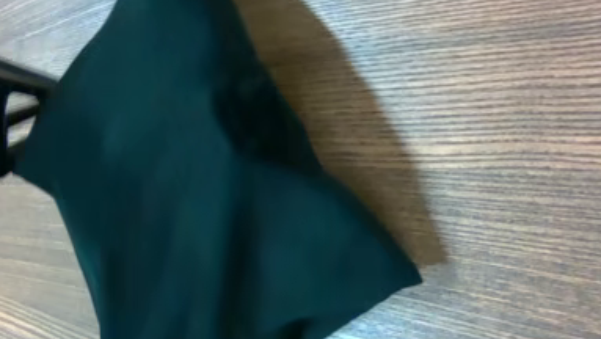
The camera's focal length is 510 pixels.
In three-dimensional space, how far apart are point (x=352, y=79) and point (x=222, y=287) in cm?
11.7

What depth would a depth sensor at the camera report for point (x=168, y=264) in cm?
24.8

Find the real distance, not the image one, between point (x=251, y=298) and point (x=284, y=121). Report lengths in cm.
8.8

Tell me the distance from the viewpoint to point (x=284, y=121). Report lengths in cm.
25.3

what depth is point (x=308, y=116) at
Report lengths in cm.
25.9

